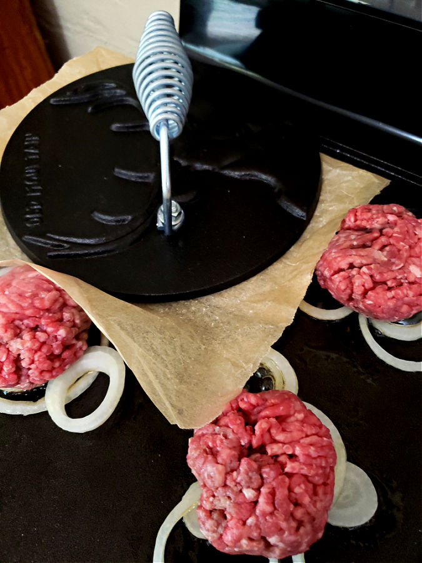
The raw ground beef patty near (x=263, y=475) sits 35 cm from the camera.
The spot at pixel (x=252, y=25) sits 50 cm from the camera.
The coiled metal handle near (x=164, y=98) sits 38 cm from the camera.
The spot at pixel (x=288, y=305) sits 42 cm from the camera.
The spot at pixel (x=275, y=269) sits 43 cm from the camera.
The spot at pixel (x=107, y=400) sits 39 cm from the camera.
